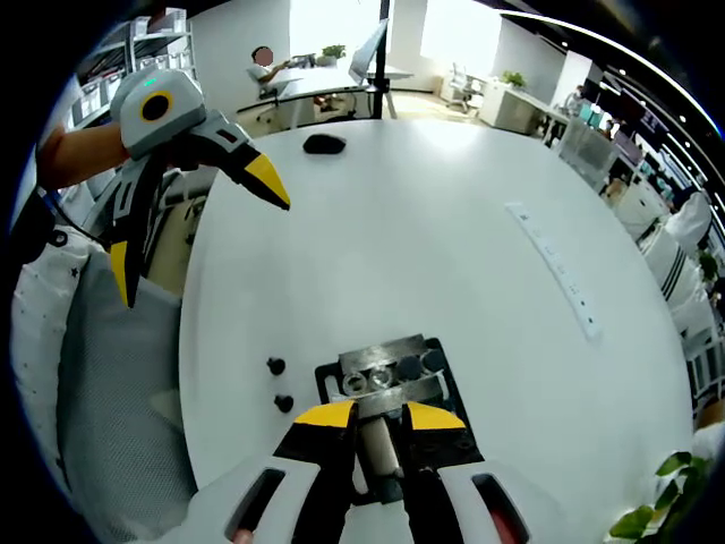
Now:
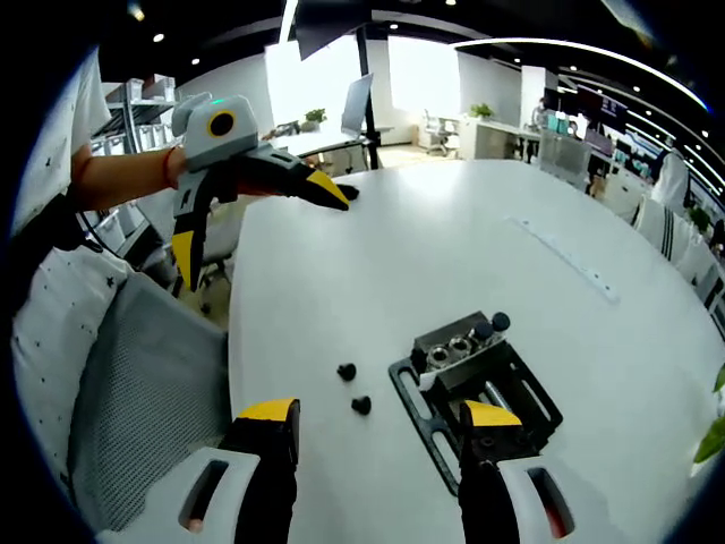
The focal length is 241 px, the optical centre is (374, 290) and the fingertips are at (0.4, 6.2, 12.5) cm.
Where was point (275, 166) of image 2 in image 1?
[218, 146]
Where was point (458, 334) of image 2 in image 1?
[383, 361]
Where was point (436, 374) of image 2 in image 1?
[350, 399]
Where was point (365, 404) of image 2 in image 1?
[287, 403]
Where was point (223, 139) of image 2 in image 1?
[158, 123]
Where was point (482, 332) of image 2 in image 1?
[404, 372]
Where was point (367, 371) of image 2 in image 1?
[295, 369]
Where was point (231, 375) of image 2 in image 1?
[181, 352]
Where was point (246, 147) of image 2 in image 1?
[190, 124]
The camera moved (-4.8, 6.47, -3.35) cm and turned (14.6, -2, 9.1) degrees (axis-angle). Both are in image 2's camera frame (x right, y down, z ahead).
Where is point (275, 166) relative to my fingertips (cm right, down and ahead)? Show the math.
Match in image 1: (218, 146)
Lens distortion: too large to triangulate
Estimated depth ≈ 19.5 cm
Right of the camera ≈ -9.4 cm
Down from the camera ≈ -12.0 cm
From the fingertips = (right, down, depth) - fingertips = (-9.4, -12.0, 19.5) - (0.4, 6.2, 12.5) = (-9.8, -18.2, 7.0) cm
Between the fingers? no
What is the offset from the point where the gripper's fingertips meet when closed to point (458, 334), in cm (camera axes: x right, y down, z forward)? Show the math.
Match in image 1: (383, 361)
Lens distortion: small
With the camera's turn undone = (383, 361) rotated by (-14.6, 2, -9.1) degrees = (411, 431)
Disparity in y = 431 - 334 = 97 px
Pixels from centre = 431 - 290 = 141 px
Depth = (focal length · move down - pixels from centre · move ahead) / disparity = (241 · 6.47 - 141 · (-3.35)) / 97 = (1559.27 - (-472.35)) / 97 = 2031.62 / 97 = 20.9 cm
Right of the camera ≈ 7.7 cm
Down from the camera ≈ 4.0 cm
From the fingertips = (right, down, depth) - fingertips = (7.7, 4.0, 20.9) - (0.4, 6.2, 12.5) = (7.3, -2.2, 8.4) cm
Between the fingers? no
